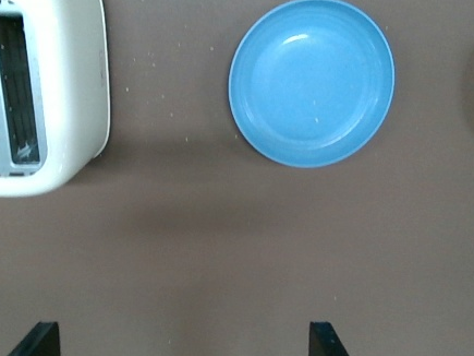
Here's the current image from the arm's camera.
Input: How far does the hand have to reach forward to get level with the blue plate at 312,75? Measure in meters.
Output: 0.366m
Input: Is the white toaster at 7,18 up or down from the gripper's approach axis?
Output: Up
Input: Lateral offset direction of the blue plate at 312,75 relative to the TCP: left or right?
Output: Right
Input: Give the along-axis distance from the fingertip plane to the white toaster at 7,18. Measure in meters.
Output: 0.209m
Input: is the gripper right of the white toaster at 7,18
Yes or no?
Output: Yes
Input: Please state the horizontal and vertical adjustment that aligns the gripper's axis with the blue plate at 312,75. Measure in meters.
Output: Right by 0.131m, up by 0.146m
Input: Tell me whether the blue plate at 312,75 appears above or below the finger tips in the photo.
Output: Above
